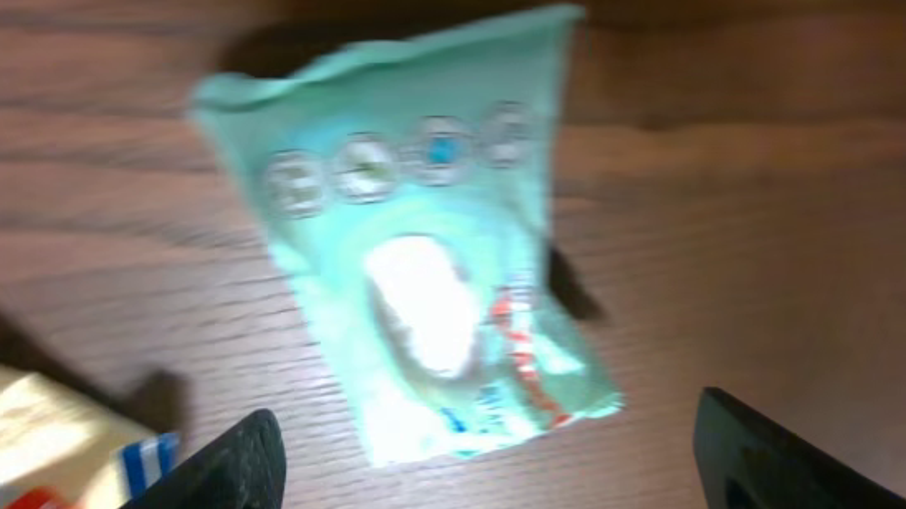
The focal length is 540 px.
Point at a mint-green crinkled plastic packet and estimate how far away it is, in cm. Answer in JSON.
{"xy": [386, 147], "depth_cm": 11.3}
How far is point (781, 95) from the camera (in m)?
0.151
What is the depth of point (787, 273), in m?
0.175
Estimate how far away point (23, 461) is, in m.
0.140
